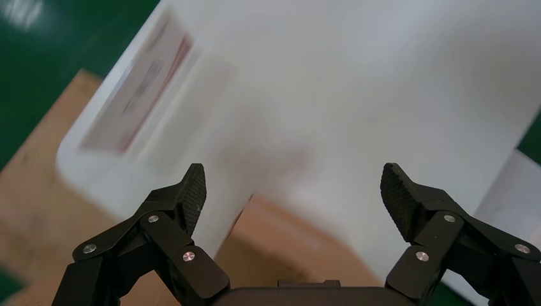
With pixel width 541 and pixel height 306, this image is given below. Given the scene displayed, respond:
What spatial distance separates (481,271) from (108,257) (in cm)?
12.9

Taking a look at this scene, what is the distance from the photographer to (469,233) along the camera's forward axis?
0.104m

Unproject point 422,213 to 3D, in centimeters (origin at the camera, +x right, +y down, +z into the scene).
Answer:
(6.4, 2.5, 11.8)

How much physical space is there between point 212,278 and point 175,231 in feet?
0.090

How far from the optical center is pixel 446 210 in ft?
0.366

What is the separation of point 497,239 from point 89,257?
0.137 metres

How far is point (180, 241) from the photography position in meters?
0.093

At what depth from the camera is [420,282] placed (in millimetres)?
74

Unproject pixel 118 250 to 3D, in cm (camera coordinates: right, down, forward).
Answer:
(-5.3, 3.3, 9.6)

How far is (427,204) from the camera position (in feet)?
0.383

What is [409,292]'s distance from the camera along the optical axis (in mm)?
72

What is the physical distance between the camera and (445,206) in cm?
11.5

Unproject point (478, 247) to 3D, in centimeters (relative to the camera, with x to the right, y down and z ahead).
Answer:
(7.4, 3.2, 9.8)

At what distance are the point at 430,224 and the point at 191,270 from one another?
8.4 cm

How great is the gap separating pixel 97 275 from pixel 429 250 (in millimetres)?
101

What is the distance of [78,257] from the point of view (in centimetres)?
8.8

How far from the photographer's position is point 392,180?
14.7cm
